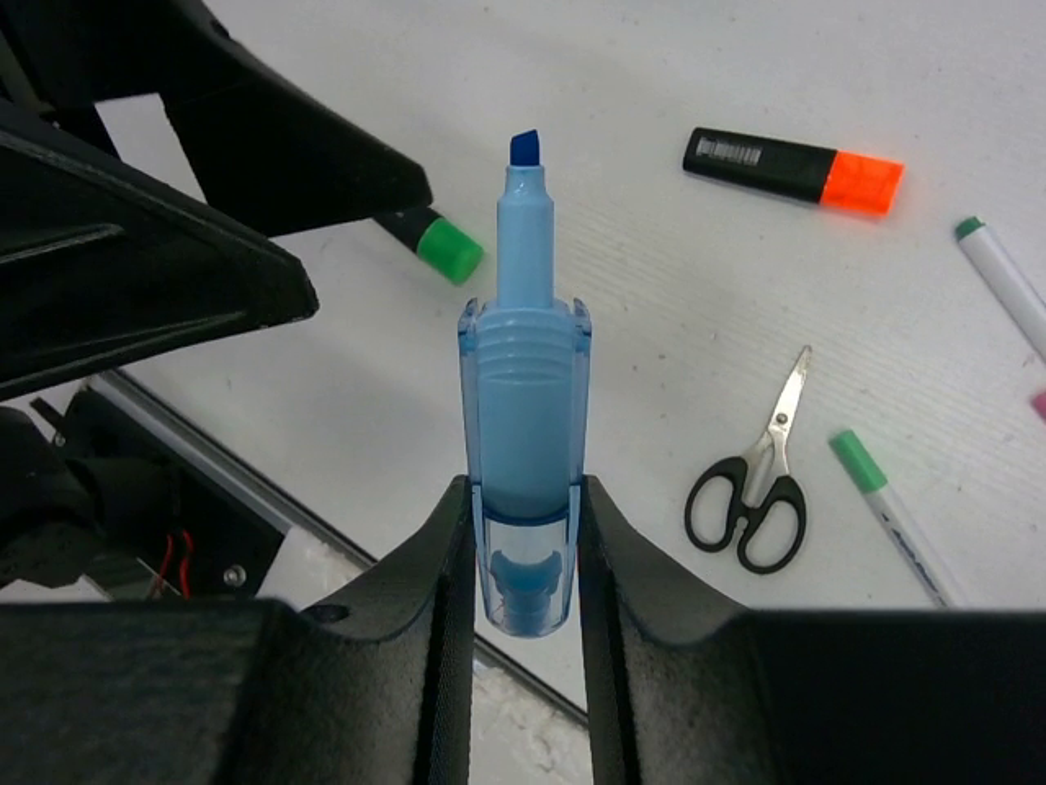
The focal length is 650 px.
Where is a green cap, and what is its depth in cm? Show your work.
Position in the image: (847, 448)
Edges: (839, 433), (876, 489)
Apparent size = sqrt((876 - 839)^2 + (489 - 433)^2) = 67 px
Real size ≈ 3.1 cm
Distance = focal length * real size / apparent size = 650 * 3.1 / 67 = 30.1 cm
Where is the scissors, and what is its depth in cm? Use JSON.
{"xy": [739, 470], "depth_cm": 32.8}
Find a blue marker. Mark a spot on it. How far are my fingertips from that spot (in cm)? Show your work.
Where the fingertips would meet: pixel (529, 480), depth ≈ 14.9 cm
Blue marker: pixel (525, 344), depth ≈ 12.0 cm
Ahead = object depth - fingertip depth = 12.0 - 14.9 = -2.9 cm
Right of the fingertips ≈ -0.1 cm
Down from the fingertips ≈ -2.9 cm
Distance = sqrt(ahead^2 + right^2 + down^2) = sqrt((-2.9)^2 + (-0.1)^2 + (-2.9)^2) = 4.1 cm
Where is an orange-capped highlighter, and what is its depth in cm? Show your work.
Position in the image: (834, 179)
Edges: (687, 149), (895, 190)
Apparent size = sqrt((895 - 687)^2 + (190 - 149)^2) = 212 px
Real size ≈ 10.3 cm
Distance = focal length * real size / apparent size = 650 * 10.3 / 212 = 31.6 cm
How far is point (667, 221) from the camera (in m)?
0.35
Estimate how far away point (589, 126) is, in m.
0.37
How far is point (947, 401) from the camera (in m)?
0.31
